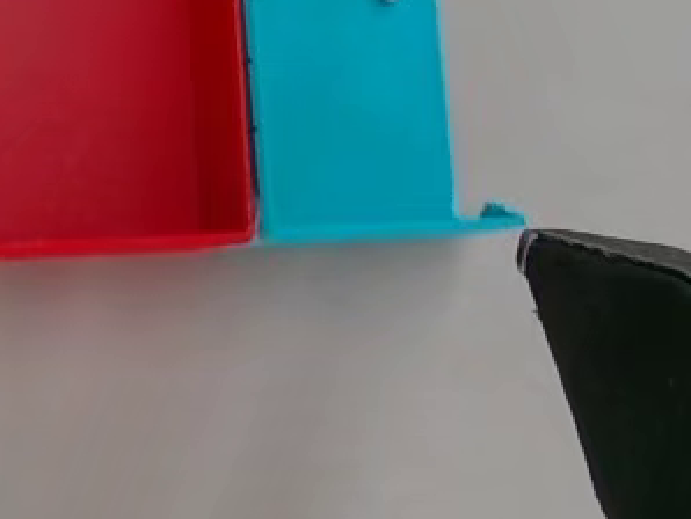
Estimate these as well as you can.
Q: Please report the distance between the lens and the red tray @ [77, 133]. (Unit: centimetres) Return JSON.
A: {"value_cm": 21.6}
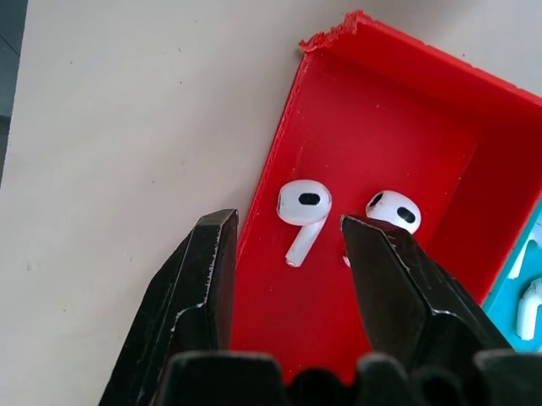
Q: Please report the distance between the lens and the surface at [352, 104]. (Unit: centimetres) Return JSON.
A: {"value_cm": 11.6}
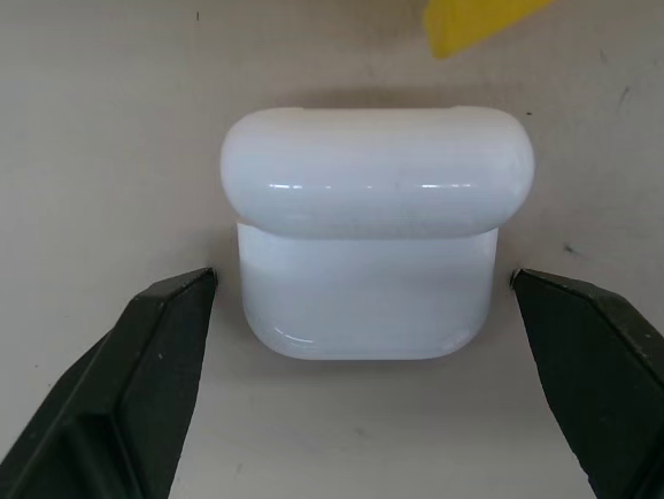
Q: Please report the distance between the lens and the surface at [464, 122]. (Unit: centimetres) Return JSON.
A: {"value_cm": 7.3}
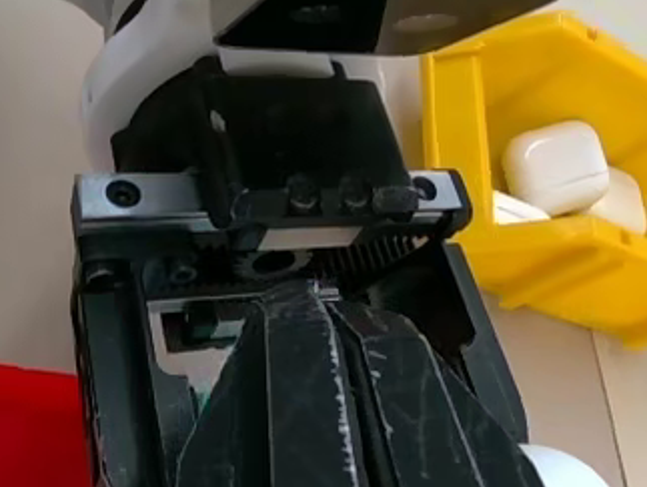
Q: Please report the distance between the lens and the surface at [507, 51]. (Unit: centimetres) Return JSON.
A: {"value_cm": 35.8}
